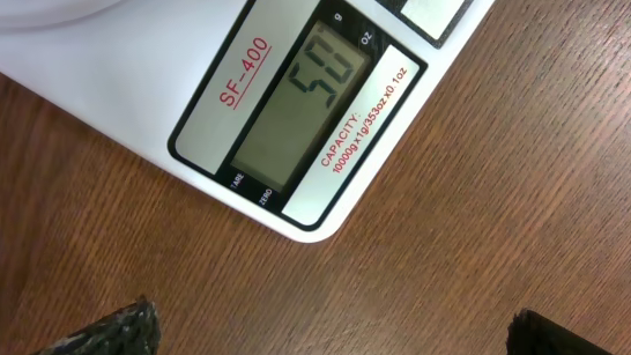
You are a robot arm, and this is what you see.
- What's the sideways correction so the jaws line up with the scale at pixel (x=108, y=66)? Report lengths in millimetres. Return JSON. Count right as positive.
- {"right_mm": -67}
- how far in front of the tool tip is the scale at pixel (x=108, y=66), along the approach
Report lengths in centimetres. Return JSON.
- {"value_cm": 4.3}
